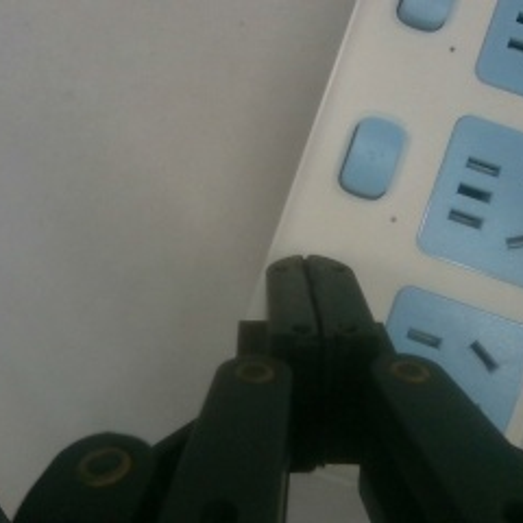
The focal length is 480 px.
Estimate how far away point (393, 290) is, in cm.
11.0
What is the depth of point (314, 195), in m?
0.111
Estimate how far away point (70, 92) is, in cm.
14.2
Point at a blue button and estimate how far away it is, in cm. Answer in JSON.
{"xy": [378, 142], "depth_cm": 10.8}
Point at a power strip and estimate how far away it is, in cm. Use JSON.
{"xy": [482, 94], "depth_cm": 10.9}
